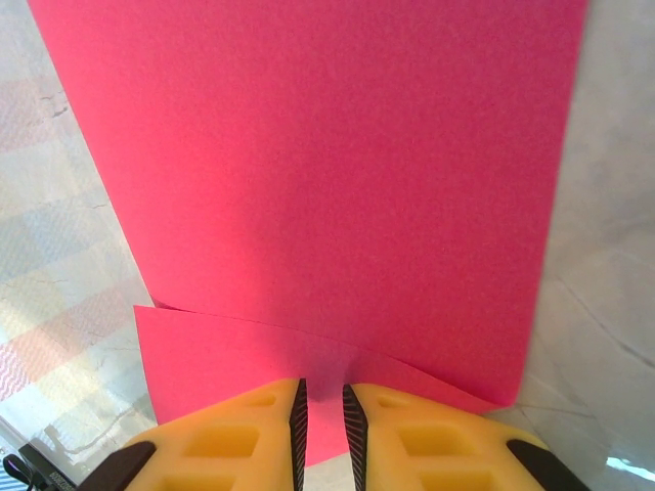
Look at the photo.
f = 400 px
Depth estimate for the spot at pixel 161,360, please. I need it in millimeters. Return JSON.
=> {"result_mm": 128}
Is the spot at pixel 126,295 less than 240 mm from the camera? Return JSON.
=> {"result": true}
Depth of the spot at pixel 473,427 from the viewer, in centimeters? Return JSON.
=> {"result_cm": 6.6}
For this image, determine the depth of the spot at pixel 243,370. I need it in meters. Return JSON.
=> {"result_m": 0.107}
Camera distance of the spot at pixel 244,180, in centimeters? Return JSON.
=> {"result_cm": 8.1}
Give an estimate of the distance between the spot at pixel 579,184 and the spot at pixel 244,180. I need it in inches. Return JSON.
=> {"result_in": 2.3}
